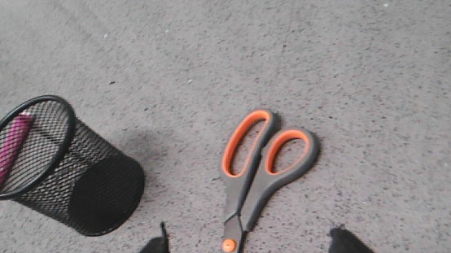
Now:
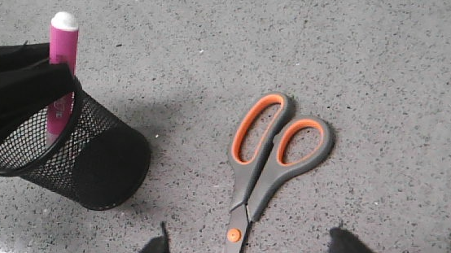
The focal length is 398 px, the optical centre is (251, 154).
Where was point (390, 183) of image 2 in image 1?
[375, 182]
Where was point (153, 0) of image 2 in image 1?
[143, 40]
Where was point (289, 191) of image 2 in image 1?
[280, 199]
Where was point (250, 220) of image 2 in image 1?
[244, 229]
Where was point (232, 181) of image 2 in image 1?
[225, 195]
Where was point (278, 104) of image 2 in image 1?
[264, 120]
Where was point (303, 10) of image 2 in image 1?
[281, 37]
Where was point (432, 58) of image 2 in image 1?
[403, 67]
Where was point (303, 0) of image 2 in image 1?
[281, 28]
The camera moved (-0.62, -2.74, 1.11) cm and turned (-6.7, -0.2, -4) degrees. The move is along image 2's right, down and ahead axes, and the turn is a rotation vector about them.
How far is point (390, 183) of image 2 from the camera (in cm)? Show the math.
Match in image 1: (375, 182)
Lens distortion: small
Without the rotation = (375, 182) rotated by (6.7, 0.2, 4) degrees = (376, 144)
Shift in y = 144 - 183 = -39 px
Pixels from centre = 144 - 154 = -10 px
Depth = (focal length · move down - pixels from centre · move ahead) / shift = (398 · (-2.74) - (-10) · 1.11) / (-39) = (-1090.52 - (-11.1)) / (-39) = -1079.42 / (-39) = 27.7 cm
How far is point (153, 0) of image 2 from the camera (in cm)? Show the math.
Match in image 1: (143, 40)
Lens distortion: small
Without the rotation = (143, 40) rotated by (6.7, 0.2, 4) degrees = (150, -20)
Shift in y = -20 - 0 = -20 px
Pixels from centre = -20 - 154 = -174 px
Depth = (focal length · move down - pixels from centre · move ahead) / shift = (398 · (-2.74) - (-174) · 1.11) / (-20) = (-1090.52 - (-193.14)) / (-20) = -897.38 / (-20) = 44.9 cm
